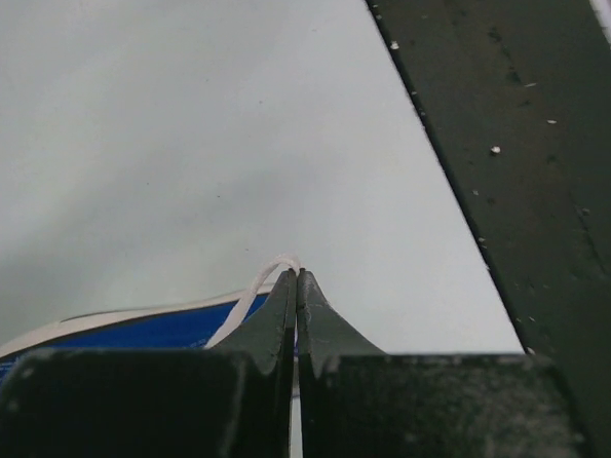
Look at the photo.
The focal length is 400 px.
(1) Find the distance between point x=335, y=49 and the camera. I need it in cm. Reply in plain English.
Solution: The depth of point x=335, y=49 is 25.4cm.
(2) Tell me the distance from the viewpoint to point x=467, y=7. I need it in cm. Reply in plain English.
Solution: As far as I can tell, point x=467, y=7 is 24.8cm from the camera.
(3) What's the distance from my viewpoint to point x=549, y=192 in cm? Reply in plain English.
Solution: In camera coordinates, point x=549, y=192 has a depth of 24.9cm.
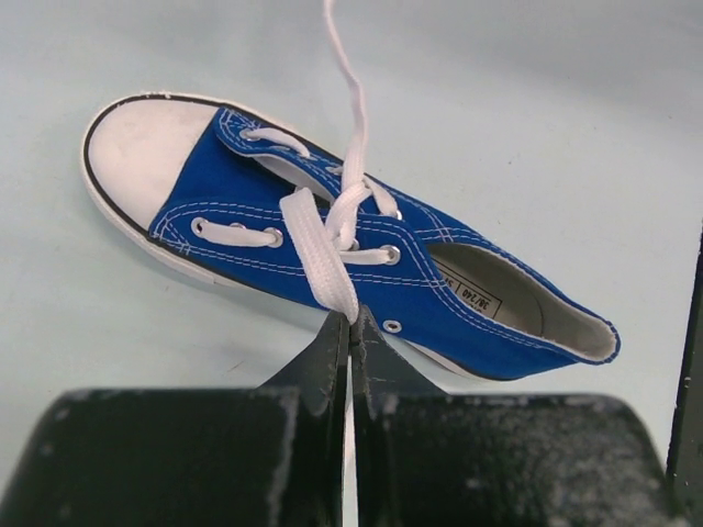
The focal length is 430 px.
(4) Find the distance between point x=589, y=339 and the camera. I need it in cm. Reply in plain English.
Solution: The depth of point x=589, y=339 is 17.5cm.
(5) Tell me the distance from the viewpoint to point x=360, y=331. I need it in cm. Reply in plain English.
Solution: As far as I can tell, point x=360, y=331 is 11.9cm from the camera.
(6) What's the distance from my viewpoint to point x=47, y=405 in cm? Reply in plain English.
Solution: In camera coordinates, point x=47, y=405 has a depth of 21.1cm.
